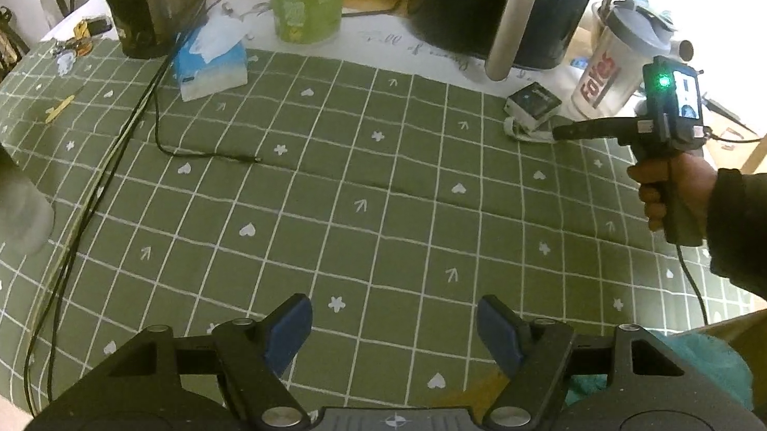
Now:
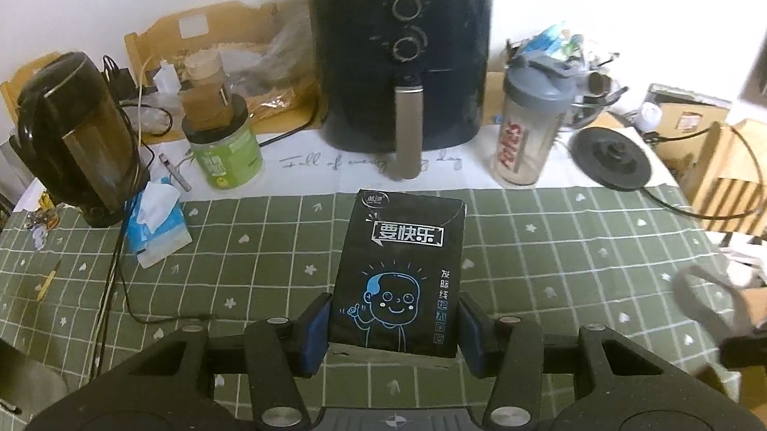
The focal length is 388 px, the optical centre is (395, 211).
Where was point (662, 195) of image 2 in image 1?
hidden
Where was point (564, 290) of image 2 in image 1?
[623, 229]
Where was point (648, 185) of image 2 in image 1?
hidden
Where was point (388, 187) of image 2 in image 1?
[467, 85]
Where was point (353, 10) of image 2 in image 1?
out of view
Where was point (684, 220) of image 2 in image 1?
hidden
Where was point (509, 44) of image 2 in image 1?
out of view
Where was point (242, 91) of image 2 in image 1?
out of view
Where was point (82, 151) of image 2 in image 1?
out of view
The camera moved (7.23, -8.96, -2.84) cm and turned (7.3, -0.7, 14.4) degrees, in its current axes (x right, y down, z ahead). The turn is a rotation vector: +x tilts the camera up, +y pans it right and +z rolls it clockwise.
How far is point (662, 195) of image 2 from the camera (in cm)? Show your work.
Same point in image 1: hidden, so can't triangulate
Estimated depth ≈ 50.8 cm
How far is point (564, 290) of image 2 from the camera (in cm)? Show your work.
Same point in image 1: (623, 229)
Lens distortion: too large to triangulate
Estimated depth ≈ 41.4 cm
